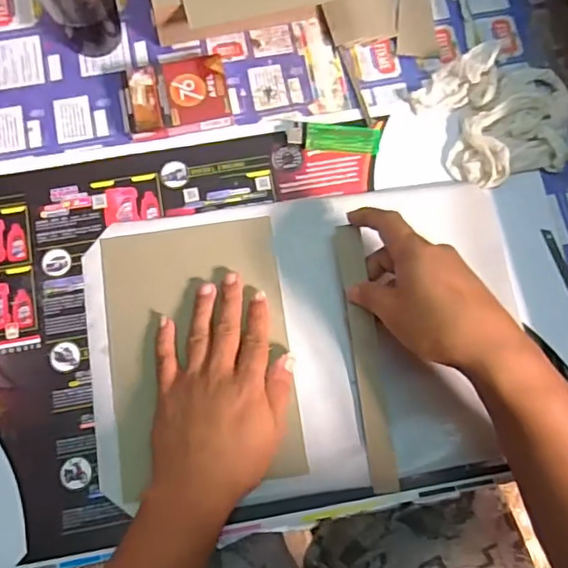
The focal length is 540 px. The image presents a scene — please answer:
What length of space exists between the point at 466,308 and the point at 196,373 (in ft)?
0.650

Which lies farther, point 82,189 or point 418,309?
point 82,189

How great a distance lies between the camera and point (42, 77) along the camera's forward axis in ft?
1.585

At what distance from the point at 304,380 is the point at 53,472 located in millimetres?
206

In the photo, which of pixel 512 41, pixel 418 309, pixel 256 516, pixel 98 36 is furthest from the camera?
pixel 512 41

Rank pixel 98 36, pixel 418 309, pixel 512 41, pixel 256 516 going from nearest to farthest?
pixel 418 309 < pixel 256 516 < pixel 98 36 < pixel 512 41

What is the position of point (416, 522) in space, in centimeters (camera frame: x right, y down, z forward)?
(11.8, 21.2, 49.2)

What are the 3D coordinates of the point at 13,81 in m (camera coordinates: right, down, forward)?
(-0.245, -0.183, 0.480)

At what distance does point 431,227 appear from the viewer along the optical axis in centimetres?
47.1

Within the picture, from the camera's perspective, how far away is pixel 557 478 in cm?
33.1

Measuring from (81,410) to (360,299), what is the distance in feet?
0.772

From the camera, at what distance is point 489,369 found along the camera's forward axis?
34.3 cm

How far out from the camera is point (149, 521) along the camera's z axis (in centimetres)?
35.6

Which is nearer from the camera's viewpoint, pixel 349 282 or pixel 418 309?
pixel 418 309

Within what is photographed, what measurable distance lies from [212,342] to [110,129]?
0.705 ft

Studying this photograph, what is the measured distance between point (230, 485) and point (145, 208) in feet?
0.772

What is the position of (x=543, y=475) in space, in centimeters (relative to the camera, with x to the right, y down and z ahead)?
(15.6, 11.6, 33.6)

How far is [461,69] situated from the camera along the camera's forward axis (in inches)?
18.86

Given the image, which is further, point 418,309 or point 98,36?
point 98,36

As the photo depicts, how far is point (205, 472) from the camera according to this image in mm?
372

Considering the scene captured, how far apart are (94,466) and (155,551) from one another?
3.95 inches

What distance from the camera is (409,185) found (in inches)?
18.88

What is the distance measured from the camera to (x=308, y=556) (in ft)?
1.977
